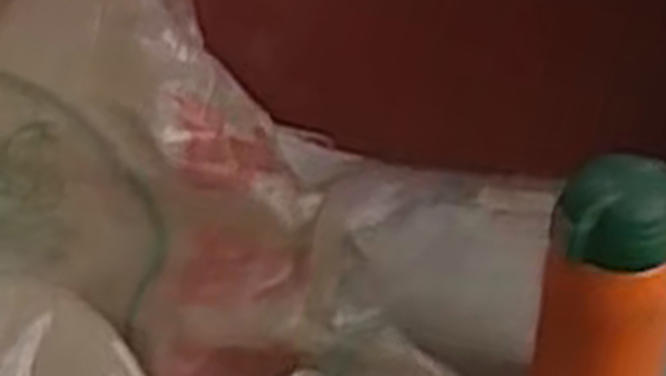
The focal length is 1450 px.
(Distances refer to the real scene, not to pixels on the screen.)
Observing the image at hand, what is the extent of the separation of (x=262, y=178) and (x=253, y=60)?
19.4cm

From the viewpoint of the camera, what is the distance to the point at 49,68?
960 mm

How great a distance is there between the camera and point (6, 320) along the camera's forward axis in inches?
31.16

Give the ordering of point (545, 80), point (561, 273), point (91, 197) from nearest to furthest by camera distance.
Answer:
point (561, 273) < point (91, 197) < point (545, 80)

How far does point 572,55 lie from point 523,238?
0.14 m

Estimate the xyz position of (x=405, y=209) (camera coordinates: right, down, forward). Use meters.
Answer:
(0.055, 0.017, 1.100)

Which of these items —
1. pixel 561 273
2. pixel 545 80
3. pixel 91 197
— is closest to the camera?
pixel 561 273

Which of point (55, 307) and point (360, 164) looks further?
point (360, 164)

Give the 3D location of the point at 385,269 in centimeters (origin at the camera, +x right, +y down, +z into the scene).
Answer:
(3.9, 6.0, 106.9)

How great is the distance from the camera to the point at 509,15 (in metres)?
1.04

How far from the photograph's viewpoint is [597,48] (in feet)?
3.39

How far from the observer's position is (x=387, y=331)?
861 mm

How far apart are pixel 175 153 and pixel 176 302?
0.10 m

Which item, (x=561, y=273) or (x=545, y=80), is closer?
(x=561, y=273)

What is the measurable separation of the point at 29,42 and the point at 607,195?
41.8 cm

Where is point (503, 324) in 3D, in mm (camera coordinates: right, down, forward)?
(121, 97, 1024)

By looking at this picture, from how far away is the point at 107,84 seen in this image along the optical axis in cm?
93.8

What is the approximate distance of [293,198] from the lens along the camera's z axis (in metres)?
0.93

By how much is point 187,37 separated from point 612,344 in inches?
13.69

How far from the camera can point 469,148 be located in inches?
43.60

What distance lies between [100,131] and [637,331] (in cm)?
36.0

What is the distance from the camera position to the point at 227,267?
0.92m

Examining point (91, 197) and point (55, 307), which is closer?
point (55, 307)
